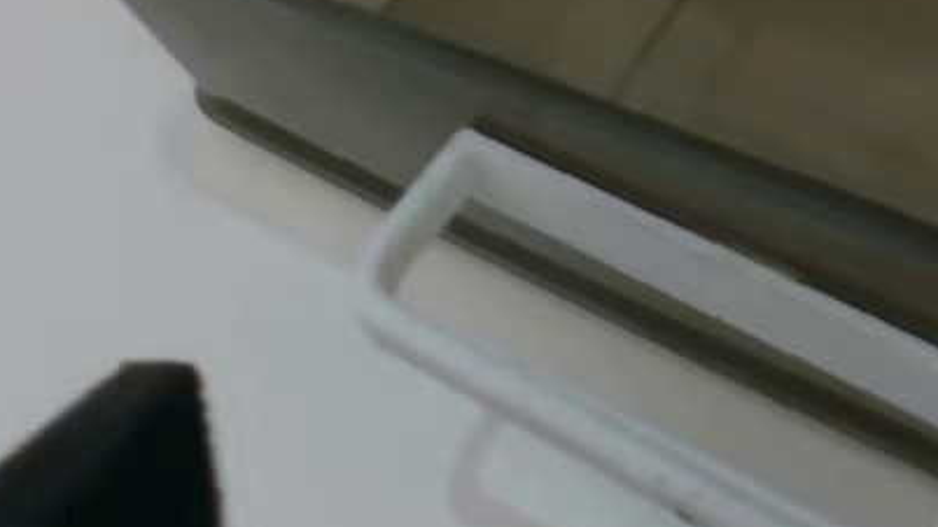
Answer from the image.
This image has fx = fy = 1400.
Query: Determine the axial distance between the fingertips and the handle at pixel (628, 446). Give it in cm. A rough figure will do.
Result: 8 centimetres
